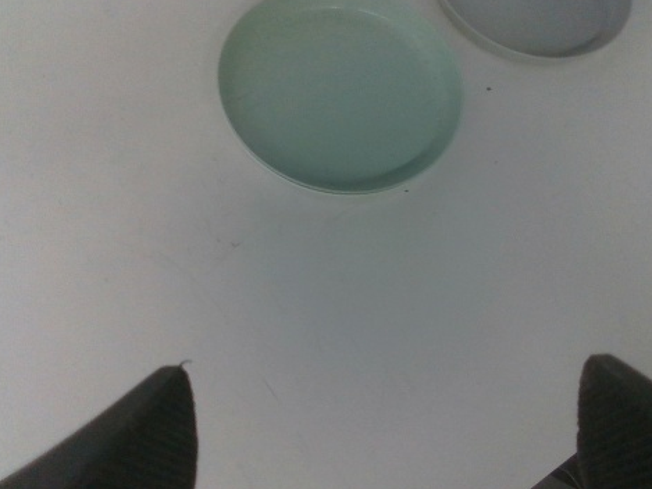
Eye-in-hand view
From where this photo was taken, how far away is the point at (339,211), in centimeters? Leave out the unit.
45.0
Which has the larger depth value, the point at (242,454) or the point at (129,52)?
point at (129,52)
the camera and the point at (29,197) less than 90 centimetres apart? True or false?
true
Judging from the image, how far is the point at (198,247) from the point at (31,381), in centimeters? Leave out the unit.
12.6
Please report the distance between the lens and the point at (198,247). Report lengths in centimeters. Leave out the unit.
43.0
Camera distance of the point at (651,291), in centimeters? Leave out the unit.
44.7
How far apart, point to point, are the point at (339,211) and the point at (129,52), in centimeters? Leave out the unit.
20.0
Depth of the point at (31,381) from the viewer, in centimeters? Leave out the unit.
39.1
